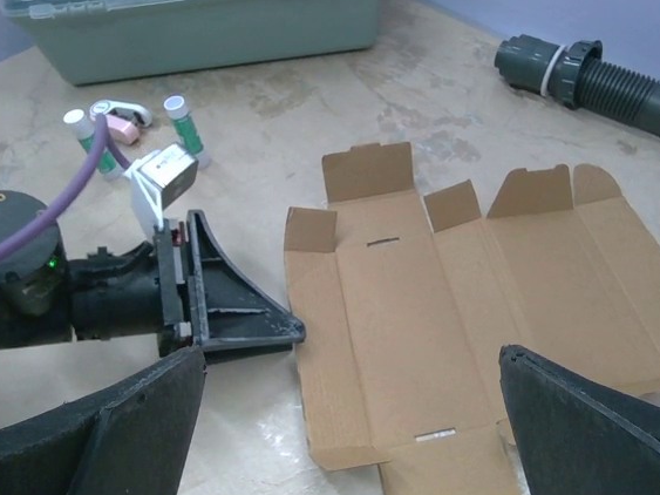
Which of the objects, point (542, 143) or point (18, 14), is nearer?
point (542, 143)

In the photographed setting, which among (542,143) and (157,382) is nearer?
(157,382)

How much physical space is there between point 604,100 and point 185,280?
0.45m

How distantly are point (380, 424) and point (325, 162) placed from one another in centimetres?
23.9

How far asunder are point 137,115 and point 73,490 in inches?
22.59

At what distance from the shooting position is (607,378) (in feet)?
1.22

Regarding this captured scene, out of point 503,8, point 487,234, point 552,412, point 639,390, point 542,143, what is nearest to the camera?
point 552,412

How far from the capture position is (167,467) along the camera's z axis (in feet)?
0.39

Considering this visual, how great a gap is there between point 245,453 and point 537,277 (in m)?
0.28

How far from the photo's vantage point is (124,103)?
0.59m

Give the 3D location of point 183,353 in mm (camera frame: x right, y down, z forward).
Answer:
(-38, 28, 135)

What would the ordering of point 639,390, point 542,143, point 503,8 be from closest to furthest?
1. point 639,390
2. point 542,143
3. point 503,8

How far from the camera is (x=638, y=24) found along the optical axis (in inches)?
20.63

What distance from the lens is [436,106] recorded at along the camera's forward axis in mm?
570

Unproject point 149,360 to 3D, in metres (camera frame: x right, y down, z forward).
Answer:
(-0.149, 0.094, 0.429)

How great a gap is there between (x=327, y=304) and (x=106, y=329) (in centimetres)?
17.4

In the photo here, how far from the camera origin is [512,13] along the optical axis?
2.081 feet

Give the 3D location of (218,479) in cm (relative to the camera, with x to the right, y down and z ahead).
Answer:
(-7.9, 16.5, 36.6)

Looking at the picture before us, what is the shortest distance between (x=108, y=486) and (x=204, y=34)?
59.4 centimetres

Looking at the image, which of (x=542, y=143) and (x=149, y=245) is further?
(x=542, y=143)

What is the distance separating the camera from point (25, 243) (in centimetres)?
27.5

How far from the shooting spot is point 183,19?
0.58m

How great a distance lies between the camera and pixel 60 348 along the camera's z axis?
0.45m
